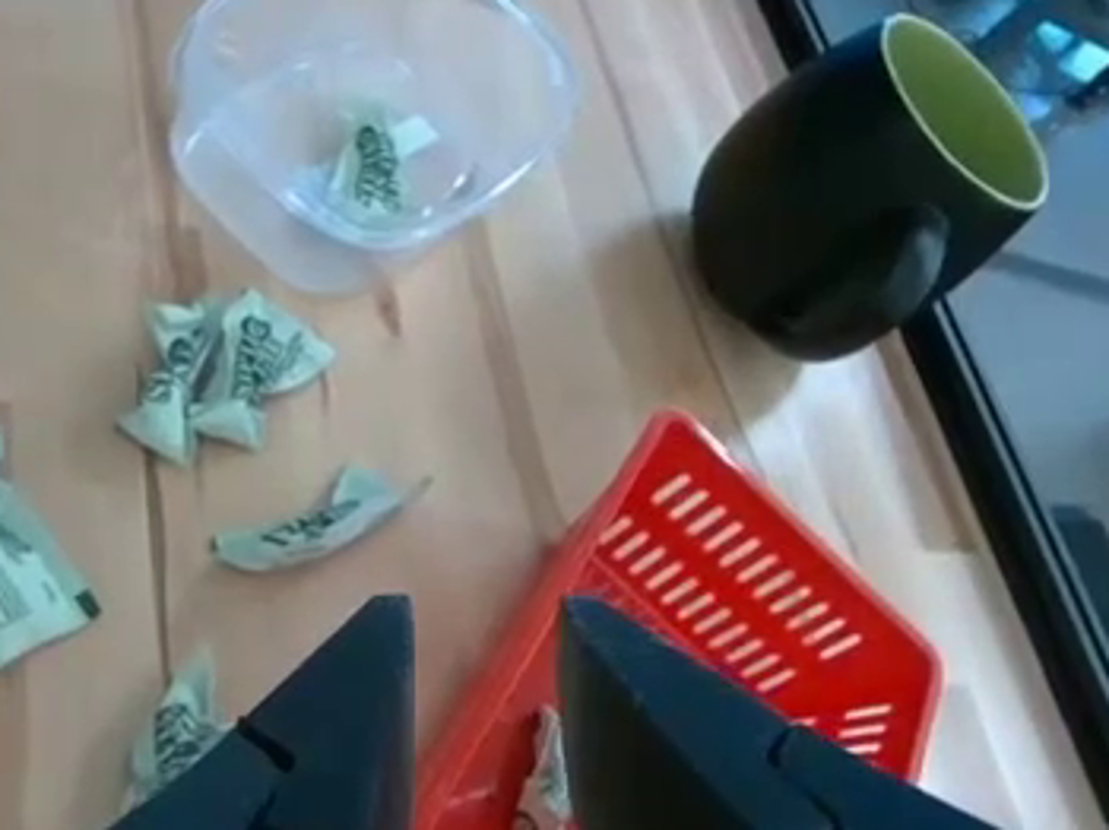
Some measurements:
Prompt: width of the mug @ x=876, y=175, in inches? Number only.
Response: 5

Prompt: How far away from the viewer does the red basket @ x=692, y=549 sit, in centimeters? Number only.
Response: 31

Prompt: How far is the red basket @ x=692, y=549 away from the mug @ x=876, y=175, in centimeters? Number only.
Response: 15

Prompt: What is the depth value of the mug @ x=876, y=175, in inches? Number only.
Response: 14

